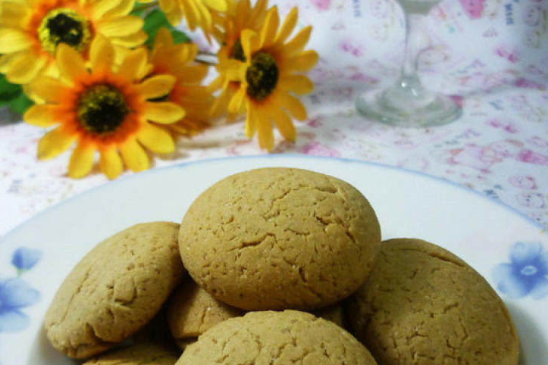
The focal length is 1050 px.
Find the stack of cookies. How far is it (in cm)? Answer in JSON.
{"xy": [273, 357], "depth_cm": 29.3}
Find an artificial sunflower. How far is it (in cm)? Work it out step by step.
Location: (104, 110)
Edge pixels: (32, 106), (182, 116)
Span in pixels = sqrt((182 - 32)**2 + (116 - 106)**2) = 150 px
True span ~ 6.5 cm
Depth = focal length * true span / span in pixels = 1050 * 6.5 / 150 = 45.5 cm
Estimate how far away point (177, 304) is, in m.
0.33
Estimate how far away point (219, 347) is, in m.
0.30
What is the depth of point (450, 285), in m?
0.33
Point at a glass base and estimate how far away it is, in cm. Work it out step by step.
Location: (408, 106)
Edge pixels: (355, 101), (461, 110)
Span in pixels = sqrt((461 - 355)**2 + (110 - 101)**2) = 106 px
True span ~ 5.5 cm
Depth = focal length * true span / span in pixels = 1050 * 5.5 / 106 = 54.5 cm
